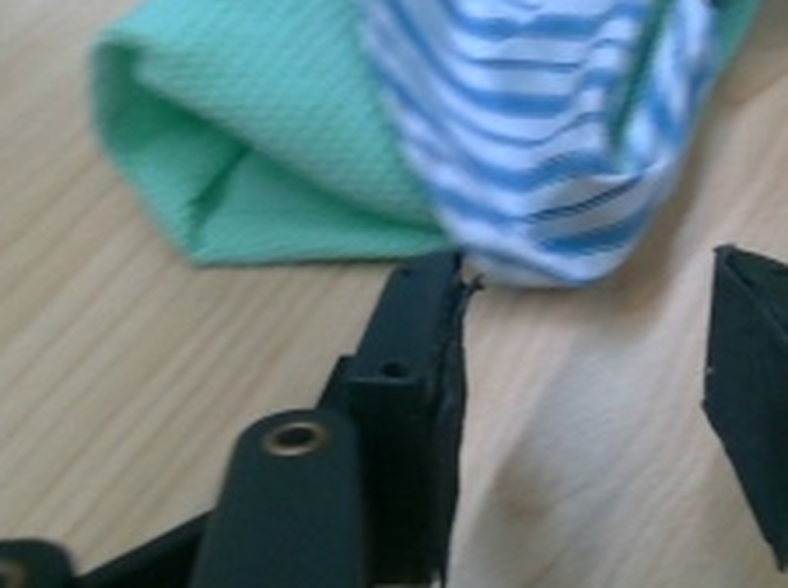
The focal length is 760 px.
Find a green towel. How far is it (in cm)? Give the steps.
Position in the image: (243, 124)
Endpoints: (101, 129), (365, 58)
Size in pixels = √((365 - 101)² + (129 - 58)²) = 273 px
Actual size ≈ 5.9 cm
Distance = focal length × actual size / size in pixels = 760 × 5.9 / 273 = 16.4 cm
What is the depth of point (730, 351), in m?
0.092
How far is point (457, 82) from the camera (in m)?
0.164
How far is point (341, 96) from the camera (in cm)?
15.1
